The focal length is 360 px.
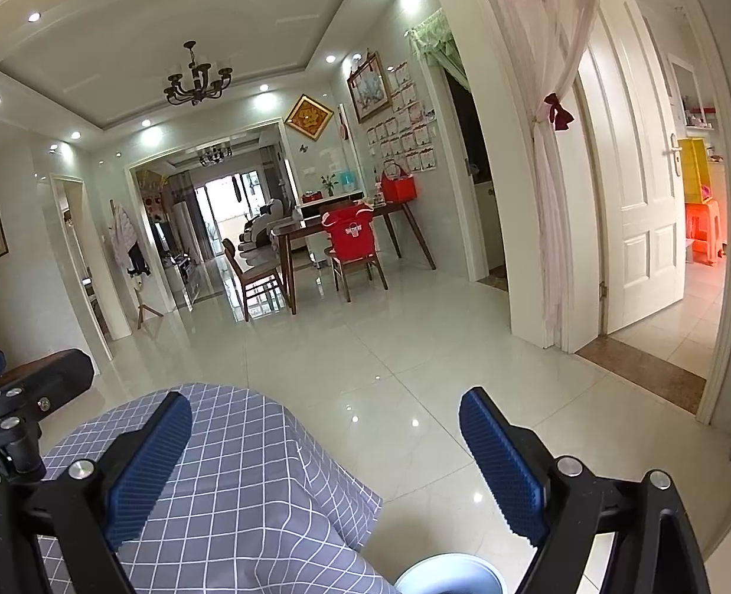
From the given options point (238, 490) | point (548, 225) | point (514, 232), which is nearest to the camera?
point (238, 490)

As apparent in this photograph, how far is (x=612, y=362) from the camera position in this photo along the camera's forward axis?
1.442 metres

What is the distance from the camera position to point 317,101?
14.157 feet

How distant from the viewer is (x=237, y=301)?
405.8cm

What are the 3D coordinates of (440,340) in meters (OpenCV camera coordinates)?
(0.450, 0.259, 2.126)

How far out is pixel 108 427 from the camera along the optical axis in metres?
0.560

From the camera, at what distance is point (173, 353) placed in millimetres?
2863

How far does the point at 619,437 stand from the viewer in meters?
1.031

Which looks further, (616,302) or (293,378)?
(293,378)

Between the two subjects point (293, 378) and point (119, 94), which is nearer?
point (293, 378)

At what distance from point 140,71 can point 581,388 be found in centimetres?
397.6

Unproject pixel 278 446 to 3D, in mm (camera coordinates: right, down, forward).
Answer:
(-117, 208, 465)

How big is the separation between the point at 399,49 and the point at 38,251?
11.886 feet

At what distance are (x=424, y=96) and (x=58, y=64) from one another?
2.928 meters

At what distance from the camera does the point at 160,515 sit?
1.130 feet

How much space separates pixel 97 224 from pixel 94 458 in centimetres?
415.8

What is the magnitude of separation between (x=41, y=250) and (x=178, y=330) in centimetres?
171.3

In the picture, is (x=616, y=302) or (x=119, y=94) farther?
(x=119, y=94)

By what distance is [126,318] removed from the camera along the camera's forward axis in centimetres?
370.5

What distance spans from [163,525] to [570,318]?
1.772 m

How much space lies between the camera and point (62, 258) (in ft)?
7.998

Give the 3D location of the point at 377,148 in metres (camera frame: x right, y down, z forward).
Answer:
(0.150, -1.613, 3.743)

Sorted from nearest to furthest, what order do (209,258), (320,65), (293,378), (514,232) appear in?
(514,232) < (293,378) < (320,65) < (209,258)
